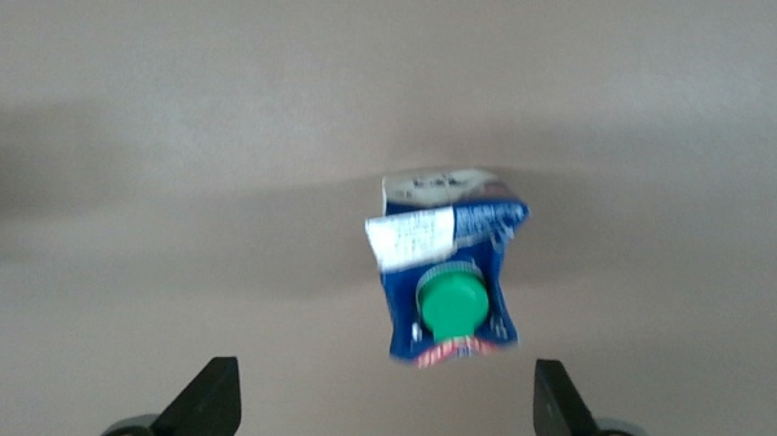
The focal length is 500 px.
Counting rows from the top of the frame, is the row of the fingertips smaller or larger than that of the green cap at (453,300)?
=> Larger
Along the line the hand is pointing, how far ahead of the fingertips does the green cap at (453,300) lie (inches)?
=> 1.5 in
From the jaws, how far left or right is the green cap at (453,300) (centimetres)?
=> Right: 2.4 cm
